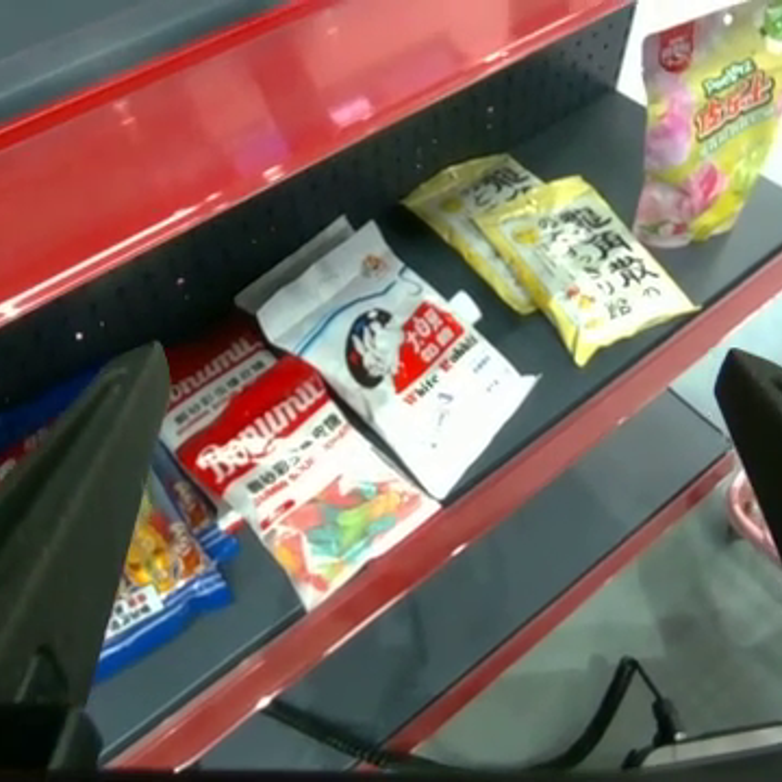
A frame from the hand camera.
- the red snack bag at pixel (281, 457) real width (meters): 0.106
- camera-to-red snack bag at pixel (281, 457) distance (meters): 0.544
- physical length of the red snack bag at pixel (281, 457) (meters): 0.167
